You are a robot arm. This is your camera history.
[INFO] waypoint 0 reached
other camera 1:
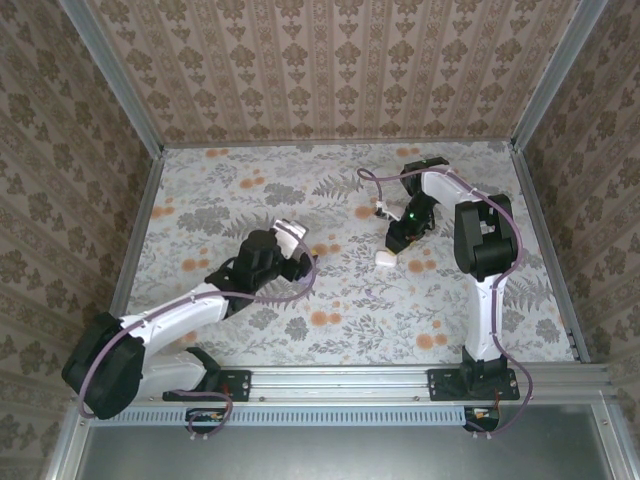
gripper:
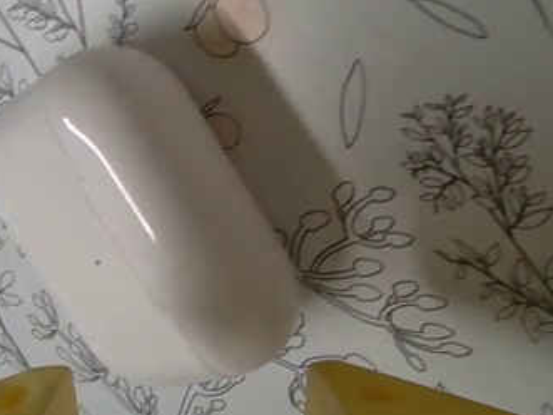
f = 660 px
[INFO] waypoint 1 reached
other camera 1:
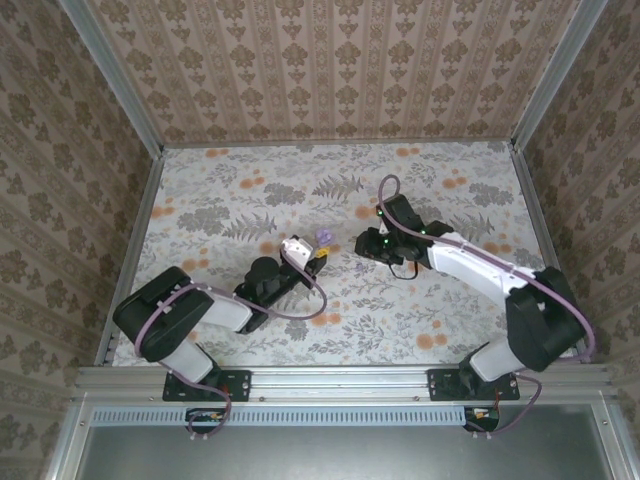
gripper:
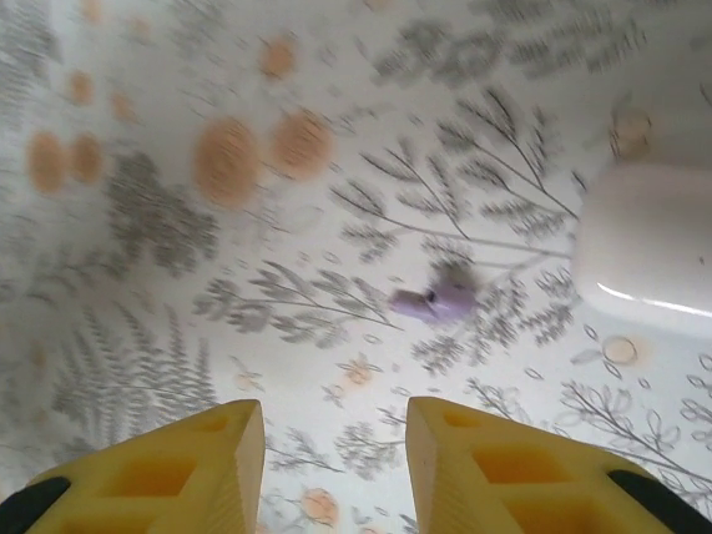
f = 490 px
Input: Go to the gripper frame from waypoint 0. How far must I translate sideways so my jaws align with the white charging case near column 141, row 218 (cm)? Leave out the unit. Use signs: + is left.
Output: +0.8
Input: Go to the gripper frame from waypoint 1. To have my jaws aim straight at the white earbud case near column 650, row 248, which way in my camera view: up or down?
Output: up
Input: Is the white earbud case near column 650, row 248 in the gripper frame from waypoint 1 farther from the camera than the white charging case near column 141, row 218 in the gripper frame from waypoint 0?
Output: yes
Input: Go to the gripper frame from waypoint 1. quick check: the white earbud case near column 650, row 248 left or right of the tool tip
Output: right
